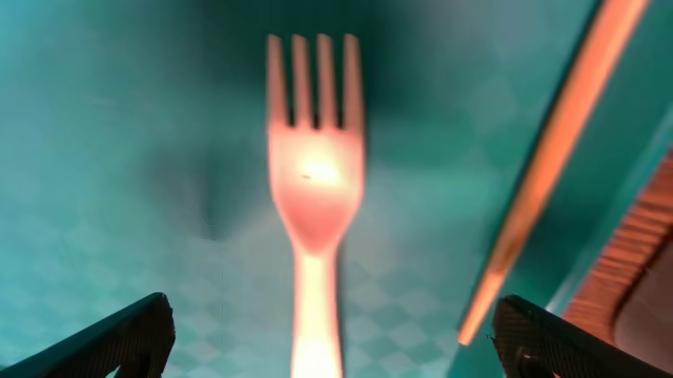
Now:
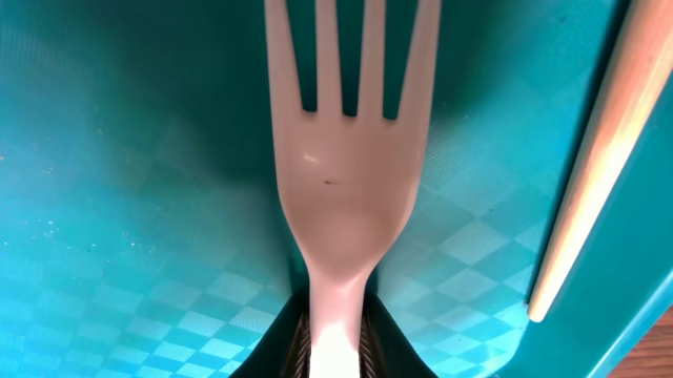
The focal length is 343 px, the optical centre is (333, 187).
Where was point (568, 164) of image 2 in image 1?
[502, 219]
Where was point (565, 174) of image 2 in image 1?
[499, 226]
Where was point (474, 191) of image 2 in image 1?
[441, 223]
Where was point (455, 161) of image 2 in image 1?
[435, 197]
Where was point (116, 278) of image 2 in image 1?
[153, 224]
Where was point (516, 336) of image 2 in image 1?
[443, 365]
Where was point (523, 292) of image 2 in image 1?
[456, 319]
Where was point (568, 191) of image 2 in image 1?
[499, 238]
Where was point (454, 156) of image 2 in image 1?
[435, 194]
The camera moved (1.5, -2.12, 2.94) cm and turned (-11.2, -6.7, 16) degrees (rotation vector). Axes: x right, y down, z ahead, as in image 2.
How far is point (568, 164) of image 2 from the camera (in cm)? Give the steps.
In image 1: (502, 219)
Lens distortion: small
With the camera's turn undone = (502, 219) rotated by (11.2, 6.7, -16) degrees = (551, 94)
Parallax in y = 94 − 164 = -70 px
Pixels from centre = 94 − 187 = -93 px
Depth = (focal length × move down − pixels from centre × move ahead) / parallax = (343 × (-2.12) − (-93) × 2.94) / (-70) = (-727.16 − (-273.42)) / (-70) = -453.74 / (-70) = 6.5 cm
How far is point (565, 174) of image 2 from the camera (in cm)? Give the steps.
In image 1: (499, 226)
Lens distortion: small
With the camera's turn undone = (499, 226) rotated by (11.2, 6.7, -16) degrees = (549, 103)
Parallax in y = 103 − 174 = -71 px
Pixels from centre = 103 − 187 = -84 px
Depth = (focal length × move down − pixels from centre × move ahead) / parallax = (343 × (-2.12) − (-84) × 2.94) / (-71) = (-727.16 − (-246.96)) / (-71) = -480.2 / (-71) = 6.8 cm
